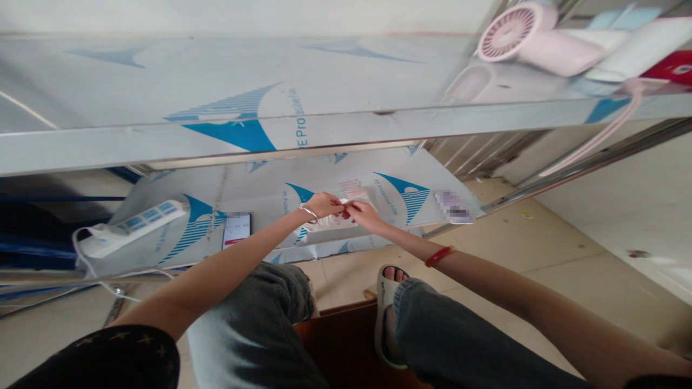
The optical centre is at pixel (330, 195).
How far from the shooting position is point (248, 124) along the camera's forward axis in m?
0.115

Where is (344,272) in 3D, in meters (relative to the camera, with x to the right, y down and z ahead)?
(0.073, 0.521, 0.884)

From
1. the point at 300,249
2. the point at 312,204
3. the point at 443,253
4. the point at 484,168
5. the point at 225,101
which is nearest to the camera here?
the point at 225,101

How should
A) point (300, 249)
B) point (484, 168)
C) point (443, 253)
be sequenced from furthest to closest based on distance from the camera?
point (484, 168) → point (300, 249) → point (443, 253)

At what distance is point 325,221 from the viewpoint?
552 mm

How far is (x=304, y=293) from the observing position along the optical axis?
50.4 cm

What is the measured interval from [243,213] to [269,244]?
33.9cm

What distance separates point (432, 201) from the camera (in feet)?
1.977

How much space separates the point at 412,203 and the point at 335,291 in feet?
2.202

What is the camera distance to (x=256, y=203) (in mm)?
583

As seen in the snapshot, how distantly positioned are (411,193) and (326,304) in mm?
746

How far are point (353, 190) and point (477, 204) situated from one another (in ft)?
1.383

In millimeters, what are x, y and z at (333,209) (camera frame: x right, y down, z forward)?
(7, 39, 355)

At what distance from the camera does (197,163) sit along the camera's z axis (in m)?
0.703

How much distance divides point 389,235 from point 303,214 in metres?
0.170

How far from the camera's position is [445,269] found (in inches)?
10.47

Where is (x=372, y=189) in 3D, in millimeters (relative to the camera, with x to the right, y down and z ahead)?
(154, -28, 635)

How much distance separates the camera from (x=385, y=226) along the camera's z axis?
33.3cm

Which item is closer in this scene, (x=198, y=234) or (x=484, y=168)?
(x=198, y=234)

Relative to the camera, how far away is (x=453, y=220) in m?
0.556

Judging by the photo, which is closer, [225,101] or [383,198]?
[225,101]

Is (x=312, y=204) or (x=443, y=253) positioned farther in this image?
(x=312, y=204)

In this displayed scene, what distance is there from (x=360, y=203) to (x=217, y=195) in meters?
0.507
